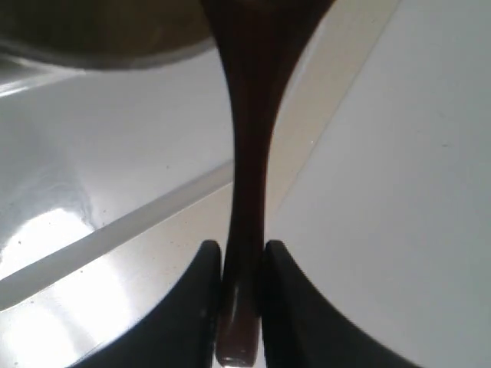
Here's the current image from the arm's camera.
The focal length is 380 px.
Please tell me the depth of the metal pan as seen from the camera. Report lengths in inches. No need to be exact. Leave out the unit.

3

